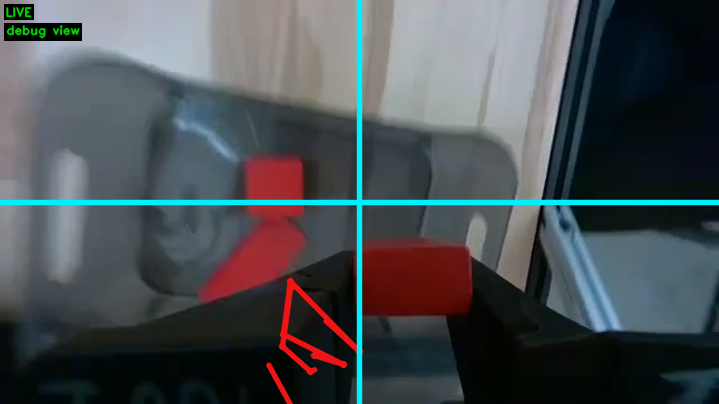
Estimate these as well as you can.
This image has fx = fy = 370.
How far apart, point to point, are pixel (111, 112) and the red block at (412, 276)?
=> 8.1 inches
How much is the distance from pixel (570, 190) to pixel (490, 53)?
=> 4.5 inches
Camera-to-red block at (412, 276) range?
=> 3.3 inches
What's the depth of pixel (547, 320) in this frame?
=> 2.5 inches
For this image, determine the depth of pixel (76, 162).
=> 8.0 inches
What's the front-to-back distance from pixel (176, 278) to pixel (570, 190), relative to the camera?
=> 1.5 inches
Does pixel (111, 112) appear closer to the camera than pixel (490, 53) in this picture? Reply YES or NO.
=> YES
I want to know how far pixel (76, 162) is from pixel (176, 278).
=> 3.4 inches
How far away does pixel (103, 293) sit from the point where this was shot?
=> 8.7 inches
